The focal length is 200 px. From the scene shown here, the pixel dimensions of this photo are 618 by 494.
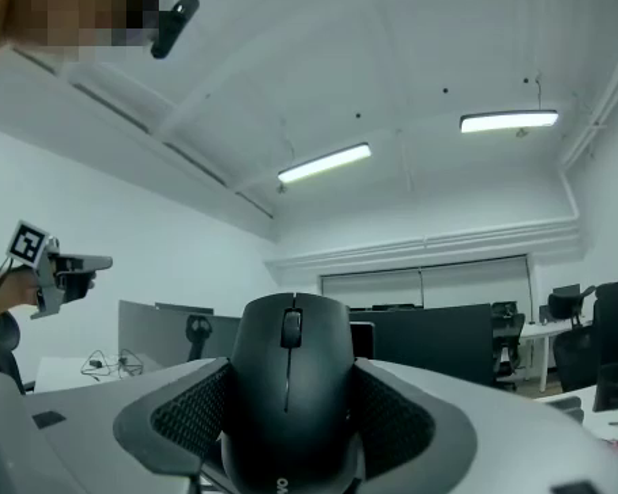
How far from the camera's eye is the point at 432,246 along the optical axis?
2.742 meters

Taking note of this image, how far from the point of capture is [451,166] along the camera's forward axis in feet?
9.768

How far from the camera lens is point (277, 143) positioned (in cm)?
284.2

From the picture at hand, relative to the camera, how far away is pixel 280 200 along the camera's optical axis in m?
4.320

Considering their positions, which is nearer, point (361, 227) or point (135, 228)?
point (135, 228)

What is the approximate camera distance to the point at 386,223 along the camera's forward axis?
3377 millimetres

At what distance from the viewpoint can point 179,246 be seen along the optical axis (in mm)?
2416

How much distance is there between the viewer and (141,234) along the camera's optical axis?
1.975 meters

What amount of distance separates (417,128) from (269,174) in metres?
2.275

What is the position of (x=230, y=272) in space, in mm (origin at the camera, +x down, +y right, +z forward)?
(402, -1265, 3138)

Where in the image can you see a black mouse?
(288, 383)

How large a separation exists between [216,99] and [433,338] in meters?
2.987

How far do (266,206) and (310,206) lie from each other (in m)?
0.986

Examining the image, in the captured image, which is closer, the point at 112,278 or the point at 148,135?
the point at 112,278

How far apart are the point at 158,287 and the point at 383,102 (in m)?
3.488

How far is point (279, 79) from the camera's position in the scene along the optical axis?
6.336ft

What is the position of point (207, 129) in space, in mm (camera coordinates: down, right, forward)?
(-1693, -1413, 2508)

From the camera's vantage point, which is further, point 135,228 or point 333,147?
point 333,147
